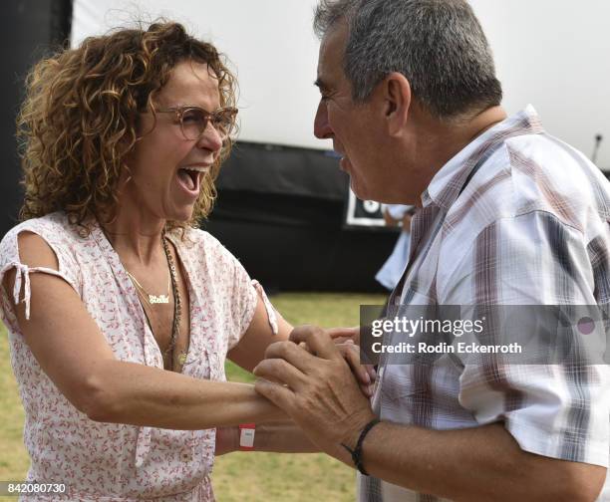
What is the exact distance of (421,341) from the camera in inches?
71.7

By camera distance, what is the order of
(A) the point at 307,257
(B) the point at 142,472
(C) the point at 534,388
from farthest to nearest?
(A) the point at 307,257, (B) the point at 142,472, (C) the point at 534,388

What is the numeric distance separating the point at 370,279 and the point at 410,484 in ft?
29.0

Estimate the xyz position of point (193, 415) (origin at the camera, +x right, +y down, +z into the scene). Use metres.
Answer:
(-0.26, 0.38, 2.15)

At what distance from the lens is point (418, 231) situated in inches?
77.0

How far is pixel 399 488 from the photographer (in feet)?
6.29

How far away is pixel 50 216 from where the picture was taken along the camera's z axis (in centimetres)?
247

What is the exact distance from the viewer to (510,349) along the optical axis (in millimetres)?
1594

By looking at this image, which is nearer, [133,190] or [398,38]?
[398,38]

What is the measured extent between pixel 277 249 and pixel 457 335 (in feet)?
26.8

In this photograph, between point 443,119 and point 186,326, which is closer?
point 443,119

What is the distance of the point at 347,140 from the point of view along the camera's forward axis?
211cm

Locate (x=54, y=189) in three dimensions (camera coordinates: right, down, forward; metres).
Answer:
(-0.69, -0.17, 2.55)

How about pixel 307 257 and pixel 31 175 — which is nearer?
pixel 31 175

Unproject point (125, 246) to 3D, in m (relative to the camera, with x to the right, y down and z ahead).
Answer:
(-0.50, -0.01, 2.56)

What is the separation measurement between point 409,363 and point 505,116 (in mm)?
568

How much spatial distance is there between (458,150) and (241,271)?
3.40 feet

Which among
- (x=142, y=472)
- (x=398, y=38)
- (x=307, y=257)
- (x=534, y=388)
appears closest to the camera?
(x=534, y=388)

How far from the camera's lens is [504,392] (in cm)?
159

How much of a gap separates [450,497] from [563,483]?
0.73 feet

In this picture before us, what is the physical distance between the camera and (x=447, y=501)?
6.00 ft

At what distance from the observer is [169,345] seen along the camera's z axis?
2508mm

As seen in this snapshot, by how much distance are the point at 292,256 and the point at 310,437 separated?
8004 millimetres
